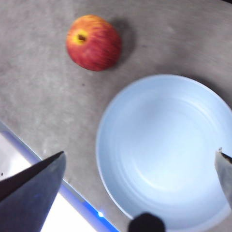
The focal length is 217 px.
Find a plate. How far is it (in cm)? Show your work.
Pixel: (173, 151)
Opposite edges: (148, 212), (197, 81)
Span in pixels = sqrt((197 - 148)^2 + (212 - 81)^2) = 140 px
Physical span: about 18.9 cm
Depth = focal length * physical span / span in pixels = 217 * 18.9 / 140 = 29.3 cm
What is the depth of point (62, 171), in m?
0.12
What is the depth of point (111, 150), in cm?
33.2
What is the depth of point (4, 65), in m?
0.43
